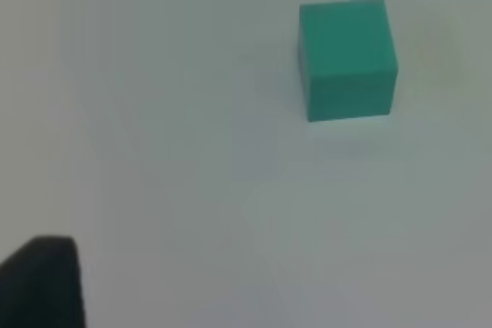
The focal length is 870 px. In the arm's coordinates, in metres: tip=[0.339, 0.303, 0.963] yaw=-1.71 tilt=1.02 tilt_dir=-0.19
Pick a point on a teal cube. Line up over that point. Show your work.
Teal cube: at (347, 59)
Spot straight below the gripper: below the picture
Gap right in the picture ≈ 0.021 m
Gap up in the picture ≈ 0.173 m
Picture right, in the arm's axes = (cos(yaw), sin(yaw)) = (cos(-1.71), sin(-1.71)) = (-0.139, -0.990)
Picture up, in the arm's axes = (-sin(yaw), cos(yaw)) = (0.990, -0.139)
Move = gap right · picture right + gap up · picture up = 0.021 · (-0.139, -0.990) + 0.173 · (0.990, -0.139) = (0.168, -0.045) m
Target = tip + move = (0.339, 0.303) + (0.168, -0.045) = (0.507, 0.258) m
Distance to move = √(0.168² + (-0.045)²) = 0.174 m
Lined up before moving (within 0.02 m)? 0.174 ≥ 0.02, so no
